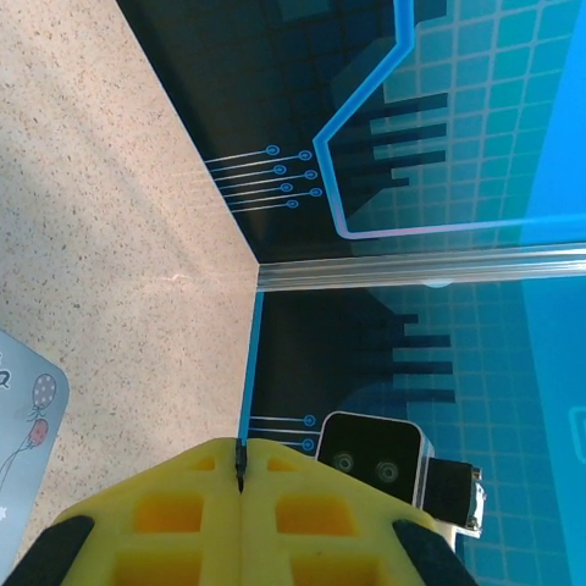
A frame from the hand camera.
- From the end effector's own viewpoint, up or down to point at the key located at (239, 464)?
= up
